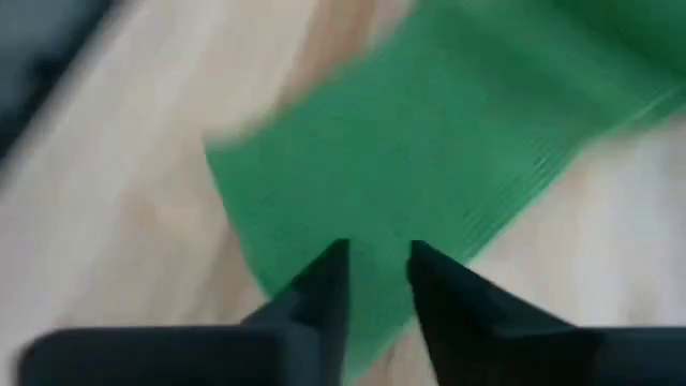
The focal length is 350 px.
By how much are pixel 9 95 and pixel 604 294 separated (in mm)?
249

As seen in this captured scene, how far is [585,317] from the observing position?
11.5 cm

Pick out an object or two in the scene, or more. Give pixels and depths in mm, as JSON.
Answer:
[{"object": "green cloth", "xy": [429, 161], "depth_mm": 128}]

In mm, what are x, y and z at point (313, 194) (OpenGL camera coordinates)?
(-13, 0, -125)

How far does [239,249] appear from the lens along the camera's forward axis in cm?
12.6

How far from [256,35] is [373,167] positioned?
91 mm

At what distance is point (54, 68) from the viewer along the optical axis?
6.22 inches

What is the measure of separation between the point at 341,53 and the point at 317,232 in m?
0.087

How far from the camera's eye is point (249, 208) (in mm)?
125

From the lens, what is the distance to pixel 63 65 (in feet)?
0.521

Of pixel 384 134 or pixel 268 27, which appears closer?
pixel 384 134

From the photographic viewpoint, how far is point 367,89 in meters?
0.142

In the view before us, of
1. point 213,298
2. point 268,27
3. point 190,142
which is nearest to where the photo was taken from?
point 213,298

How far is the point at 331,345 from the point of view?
0.064 meters

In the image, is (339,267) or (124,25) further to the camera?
(124,25)

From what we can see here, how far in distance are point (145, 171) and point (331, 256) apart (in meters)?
0.095

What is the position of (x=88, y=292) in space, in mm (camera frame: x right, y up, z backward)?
(-92, -35, -121)

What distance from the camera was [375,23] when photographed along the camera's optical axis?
0.165 meters
